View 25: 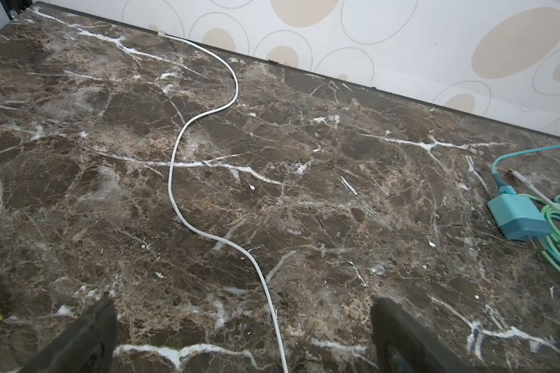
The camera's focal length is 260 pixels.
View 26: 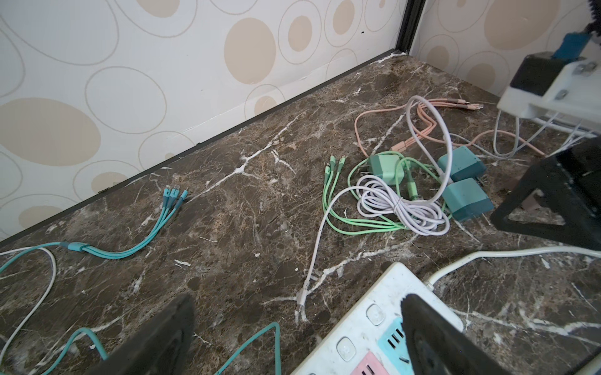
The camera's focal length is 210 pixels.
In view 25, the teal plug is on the right.
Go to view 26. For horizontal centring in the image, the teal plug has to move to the left.
